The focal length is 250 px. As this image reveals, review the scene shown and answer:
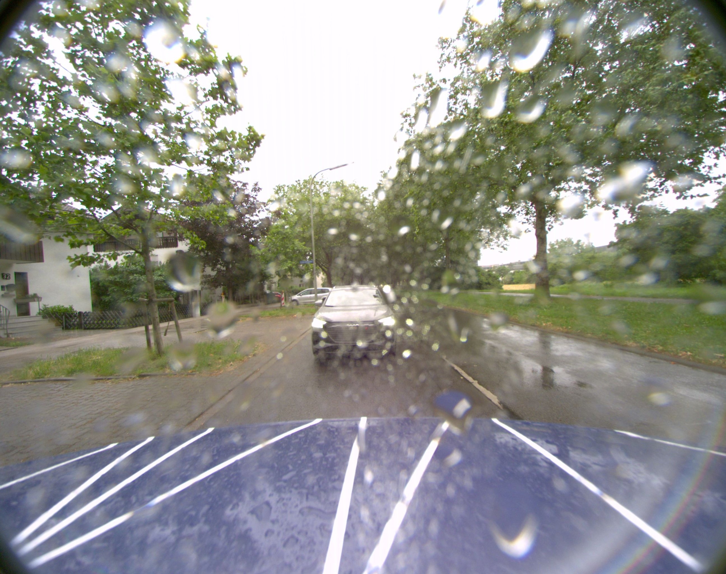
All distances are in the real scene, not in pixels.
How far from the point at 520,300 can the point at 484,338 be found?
10.6 metres

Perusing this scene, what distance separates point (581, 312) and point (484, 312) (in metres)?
3.82

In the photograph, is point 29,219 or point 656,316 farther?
point 656,316

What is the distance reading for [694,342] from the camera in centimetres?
532

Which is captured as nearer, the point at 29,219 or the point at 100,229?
the point at 29,219

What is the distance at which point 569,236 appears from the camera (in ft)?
233

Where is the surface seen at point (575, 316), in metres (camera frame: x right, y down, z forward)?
(7.36, 0.94, 8.91)

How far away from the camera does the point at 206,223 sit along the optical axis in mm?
6153

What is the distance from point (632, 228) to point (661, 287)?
587 cm

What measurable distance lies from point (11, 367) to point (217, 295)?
22.5m

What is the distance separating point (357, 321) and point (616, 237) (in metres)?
32.2

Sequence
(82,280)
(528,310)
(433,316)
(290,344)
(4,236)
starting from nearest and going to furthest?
1. (4,236)
2. (290,344)
3. (528,310)
4. (433,316)
5. (82,280)

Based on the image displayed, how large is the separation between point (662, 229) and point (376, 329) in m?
28.4

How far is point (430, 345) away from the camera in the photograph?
7085 mm

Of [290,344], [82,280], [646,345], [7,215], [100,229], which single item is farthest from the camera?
[82,280]

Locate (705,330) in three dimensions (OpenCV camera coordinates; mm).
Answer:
(8084, 954, 6033)

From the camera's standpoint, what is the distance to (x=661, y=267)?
21261 mm

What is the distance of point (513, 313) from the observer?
36.7 ft

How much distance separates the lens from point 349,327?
198 inches

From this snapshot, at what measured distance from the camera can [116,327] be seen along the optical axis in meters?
11.8

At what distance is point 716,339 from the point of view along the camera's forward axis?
516cm

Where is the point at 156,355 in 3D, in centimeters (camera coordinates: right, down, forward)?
(-457, 144, 560)

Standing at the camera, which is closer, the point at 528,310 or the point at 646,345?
the point at 646,345
